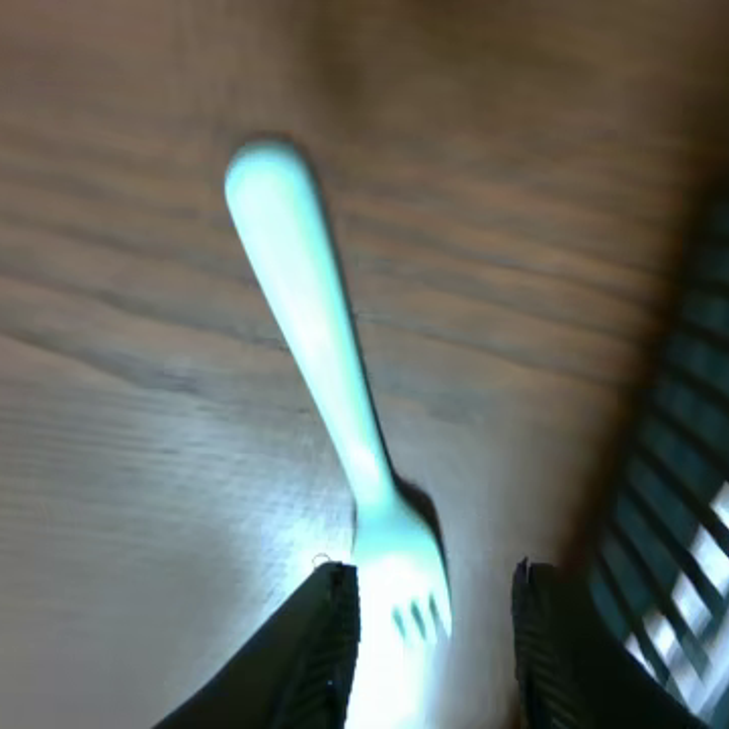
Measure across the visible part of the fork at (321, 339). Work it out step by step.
Physical size ≈ 16.4 cm
Endpoints: (257, 143), (421, 643)
Size in pixels = sqrt((421 - 257)^2 + (643 - 143)^2) = 526 px
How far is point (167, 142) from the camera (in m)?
0.169
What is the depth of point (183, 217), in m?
0.174
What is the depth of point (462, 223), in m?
0.184
